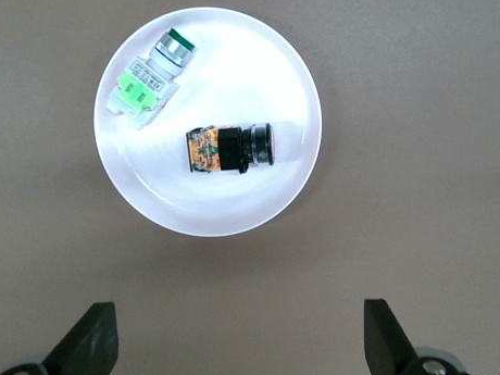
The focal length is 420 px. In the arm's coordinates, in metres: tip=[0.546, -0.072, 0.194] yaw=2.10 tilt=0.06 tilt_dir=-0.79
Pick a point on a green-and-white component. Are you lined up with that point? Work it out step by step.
Green-and-white component: pixel (145, 88)
Going straight down, the gripper lands at: (265, 195)
Gap right in the picture ≈ -0.090 m
Gap up in the picture ≈ 0.090 m
Picture right, in the arm's axes = (cos(yaw), sin(yaw)) = (cos(2.10), sin(2.10)) = (-0.505, 0.863)
Picture up, in the arm's axes = (-sin(yaw), cos(yaw)) = (-0.863, -0.505)
Move = gap right · picture right + gap up · picture up = -0.090 · (-0.505, 0.863) + 0.090 · (-0.863, -0.505) = (-0.032, -0.123) m
Goal = tip + move = (0.546, -0.072) + (-0.032, -0.123) = (0.514, -0.195) m
Distance to move = √((-0.032)² + (-0.123)²) = 0.127 m
Lined up (within 0.02 m)? 0.127 ≥ 0.02, so no
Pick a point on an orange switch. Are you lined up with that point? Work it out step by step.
Orange switch: pixel (229, 149)
Going straight down, the gripper lands at: (265, 195)
Gap right in the picture ≈ -0.025 m
Gap up in the picture ≈ 0.042 m
Picture right, in the arm's axes = (cos(yaw), sin(yaw)) = (cos(2.10), sin(2.10)) = (-0.505, 0.863)
Picture up, in the arm's axes = (-sin(yaw), cos(yaw)) = (-0.863, -0.505)
Move = gap right · picture right + gap up · picture up = -0.025 · (-0.505, 0.863) + 0.042 · (-0.863, -0.505) = (-0.024, -0.043) m
Goal = tip + move = (0.546, -0.072) + (-0.024, -0.043) = (0.522, -0.115) m
Distance to move = √((-0.024)² + (-0.043)²) = 0.049 m
Lined up (within 0.02 m)? 0.049 ≥ 0.02, so no
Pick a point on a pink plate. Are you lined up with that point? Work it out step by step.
Pink plate: pixel (211, 208)
Going straight down, the gripper lands at: (265, 195)
Gap right in the picture ≈ -0.047 m
Gap up in the picture ≈ -0.012 m
Picture right, in the arm's axes = (cos(yaw), sin(yaw)) = (cos(2.10), sin(2.10)) = (-0.505, 0.863)
Picture up, in the arm's axes = (-sin(yaw), cos(yaw)) = (-0.863, -0.505)
Move = gap right · picture right + gap up · picture up = -0.047 · (-0.505, 0.863) + (-0.012) · (-0.863, -0.505) = (0.034, -0.035) m
Goal = tip + move = (0.546, -0.072) + (0.034, -0.035) = (0.580, -0.107) m
Distance to move = √(0.034² + (-0.035)²) = 0.049 m
Lined up (within 0.02 m)? 0.049 ≥ 0.02, so no
